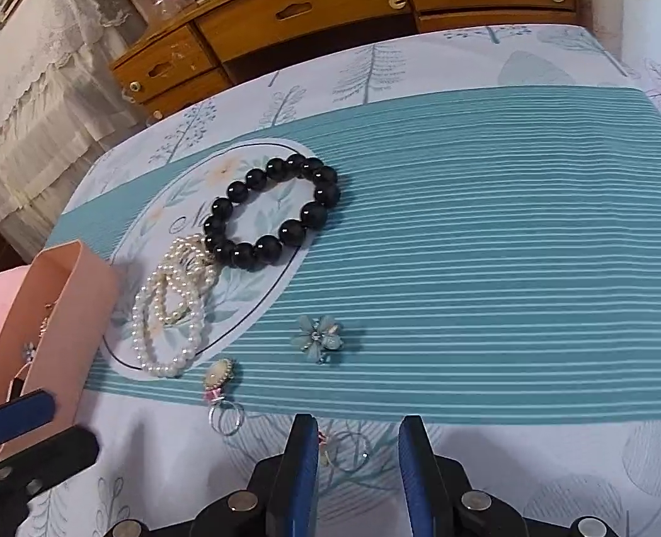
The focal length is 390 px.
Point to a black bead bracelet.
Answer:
(271, 211)

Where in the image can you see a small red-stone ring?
[343, 450]

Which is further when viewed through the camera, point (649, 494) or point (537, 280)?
point (537, 280)

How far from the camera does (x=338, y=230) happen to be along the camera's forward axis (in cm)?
21.1

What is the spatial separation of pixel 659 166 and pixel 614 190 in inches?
1.75

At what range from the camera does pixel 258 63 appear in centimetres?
87.3

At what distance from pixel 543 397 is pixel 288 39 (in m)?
0.92

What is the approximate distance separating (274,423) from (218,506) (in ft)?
0.30

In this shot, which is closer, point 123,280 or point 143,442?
point 143,442

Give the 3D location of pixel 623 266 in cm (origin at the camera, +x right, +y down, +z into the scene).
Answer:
(12.9, -0.7, 13.7)

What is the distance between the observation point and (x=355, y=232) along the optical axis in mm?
205

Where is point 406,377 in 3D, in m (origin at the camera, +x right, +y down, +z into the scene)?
(0.031, 0.043, 0.149)

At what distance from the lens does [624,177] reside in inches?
6.39

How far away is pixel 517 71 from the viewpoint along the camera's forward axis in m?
0.25

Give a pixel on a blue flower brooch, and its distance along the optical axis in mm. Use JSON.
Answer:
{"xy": [319, 337], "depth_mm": 163}

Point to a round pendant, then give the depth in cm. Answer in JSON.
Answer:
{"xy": [220, 375], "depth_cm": 17.9}

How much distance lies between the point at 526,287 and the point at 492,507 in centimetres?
10.9

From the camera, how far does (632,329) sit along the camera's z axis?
0.12 metres

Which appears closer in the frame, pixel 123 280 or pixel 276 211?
pixel 276 211

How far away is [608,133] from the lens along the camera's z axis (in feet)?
0.60

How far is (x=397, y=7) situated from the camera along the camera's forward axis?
67.1 centimetres

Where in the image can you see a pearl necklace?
[173, 306]
